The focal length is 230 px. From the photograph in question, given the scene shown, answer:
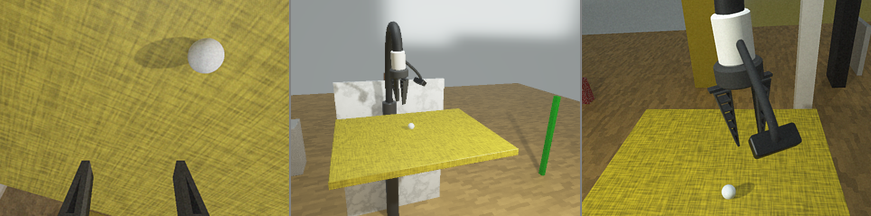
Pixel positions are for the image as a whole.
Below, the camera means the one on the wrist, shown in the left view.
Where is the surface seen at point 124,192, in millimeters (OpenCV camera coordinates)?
(-32, 135, 367)

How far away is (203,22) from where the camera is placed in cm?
19.6

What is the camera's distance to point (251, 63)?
8.68 inches

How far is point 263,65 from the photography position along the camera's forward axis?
0.222m

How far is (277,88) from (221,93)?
5.3cm

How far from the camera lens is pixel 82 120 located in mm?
271

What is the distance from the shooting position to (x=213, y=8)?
189mm

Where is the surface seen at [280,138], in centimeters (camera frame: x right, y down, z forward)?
(15.9, 3.6, 28.3)

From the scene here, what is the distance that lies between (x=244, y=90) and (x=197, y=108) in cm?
5.0

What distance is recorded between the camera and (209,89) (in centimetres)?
24.0

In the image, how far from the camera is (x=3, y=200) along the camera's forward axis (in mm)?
2166

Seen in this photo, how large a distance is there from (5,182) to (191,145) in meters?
0.304

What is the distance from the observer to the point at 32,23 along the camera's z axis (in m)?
0.196

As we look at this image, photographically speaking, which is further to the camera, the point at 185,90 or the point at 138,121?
the point at 138,121

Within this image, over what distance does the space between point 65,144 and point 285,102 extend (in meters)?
0.262
